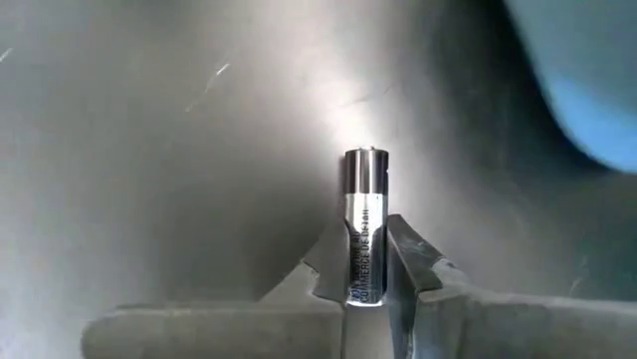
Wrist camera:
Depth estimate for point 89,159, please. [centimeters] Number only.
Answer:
10
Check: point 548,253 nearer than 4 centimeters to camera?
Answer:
No
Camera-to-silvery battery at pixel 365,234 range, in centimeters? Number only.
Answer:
9
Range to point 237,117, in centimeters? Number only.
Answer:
10
